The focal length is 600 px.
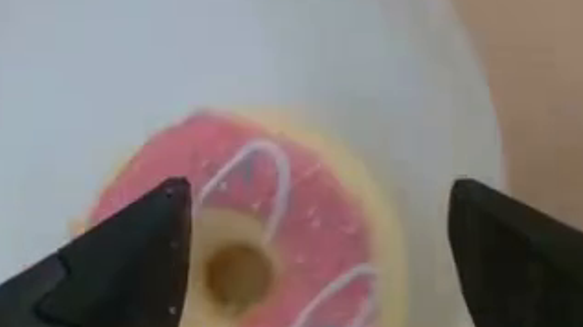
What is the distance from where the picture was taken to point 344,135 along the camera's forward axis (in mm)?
156

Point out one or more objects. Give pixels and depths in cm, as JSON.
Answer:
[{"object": "pink-iced donut", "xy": [252, 280], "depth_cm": 14.6}]

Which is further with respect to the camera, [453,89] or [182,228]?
[453,89]

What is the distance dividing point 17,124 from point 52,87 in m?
0.016

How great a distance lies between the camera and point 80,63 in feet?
0.557

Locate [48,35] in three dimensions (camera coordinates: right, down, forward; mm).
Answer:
(-72, -38, 170)

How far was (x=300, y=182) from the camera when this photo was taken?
0.441 ft

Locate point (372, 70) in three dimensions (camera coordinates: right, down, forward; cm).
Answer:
(2.1, -2.4, 15.3)

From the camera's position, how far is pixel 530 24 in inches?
6.18

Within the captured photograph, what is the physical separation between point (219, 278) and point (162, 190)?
0.052 metres

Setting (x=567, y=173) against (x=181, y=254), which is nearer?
(x=181, y=254)

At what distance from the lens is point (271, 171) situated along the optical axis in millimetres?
134

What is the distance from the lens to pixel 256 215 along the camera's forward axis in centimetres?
13.6

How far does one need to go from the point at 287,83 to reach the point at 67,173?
0.233ft

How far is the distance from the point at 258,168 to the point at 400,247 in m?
0.038

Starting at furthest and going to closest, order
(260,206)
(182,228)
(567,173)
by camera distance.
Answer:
(567,173)
(260,206)
(182,228)

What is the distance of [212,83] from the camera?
164mm

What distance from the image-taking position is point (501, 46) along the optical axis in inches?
6.23
